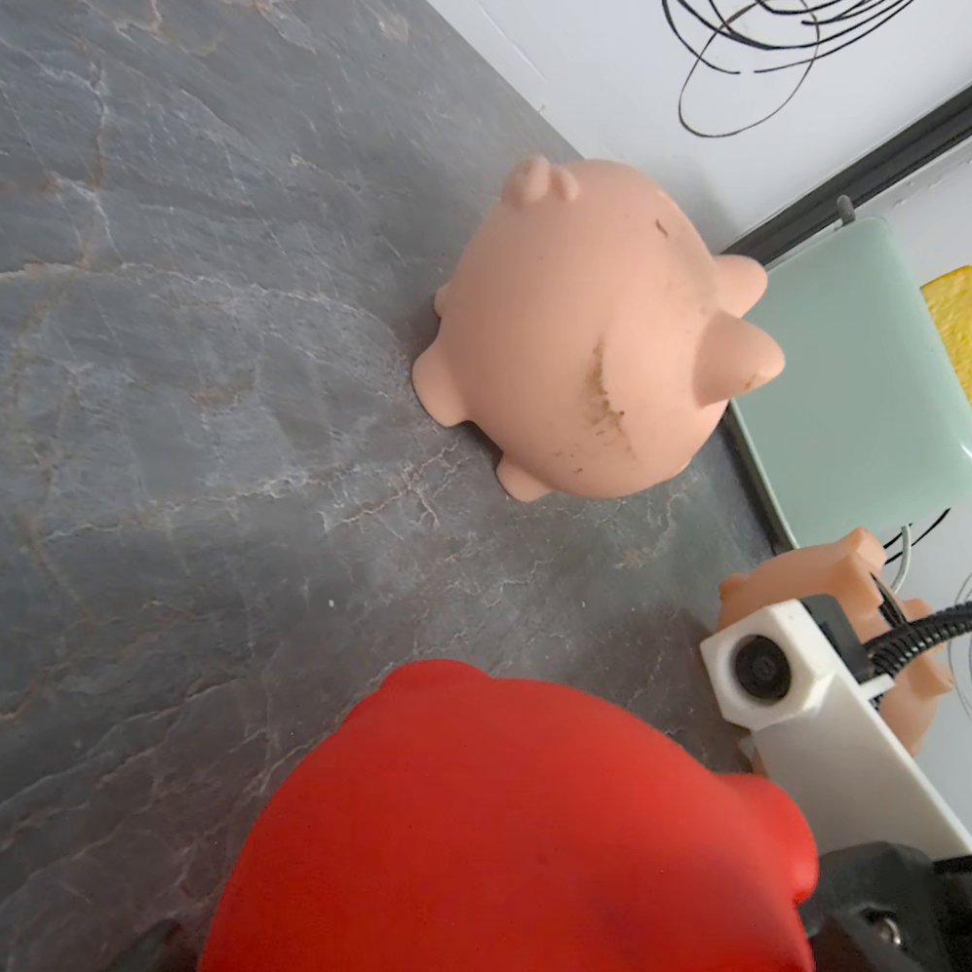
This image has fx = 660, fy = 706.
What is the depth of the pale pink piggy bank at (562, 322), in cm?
22.7
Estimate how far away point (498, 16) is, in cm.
44.5
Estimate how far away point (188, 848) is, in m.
0.13
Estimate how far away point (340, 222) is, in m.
0.24
